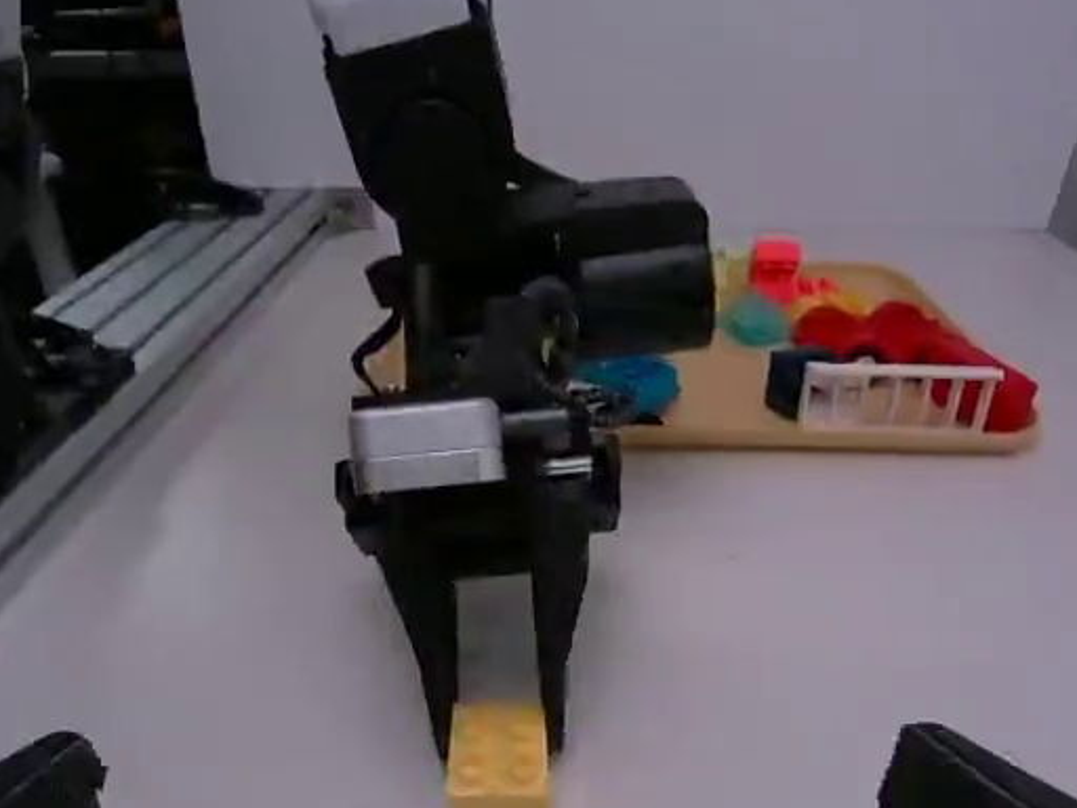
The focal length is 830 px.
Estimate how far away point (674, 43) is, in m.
0.69
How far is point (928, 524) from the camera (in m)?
0.39
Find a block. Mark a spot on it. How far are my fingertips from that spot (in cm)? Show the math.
Where the fingertips would meet: at (496, 775), depth ≈ 9.5 cm
Block: at (499, 790), depth ≈ 25.7 cm
Ahead = object depth - fingertip depth = 25.7 - 9.5 = 16.2 cm
Right of the fingertips ≈ 0.2 cm
Down from the fingertips ≈ 6.4 cm
Distance = √(ahead² + right² + down²) = √(16.2² + 0.2² + 6.4²) = 17.4 cm
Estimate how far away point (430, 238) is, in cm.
29.7
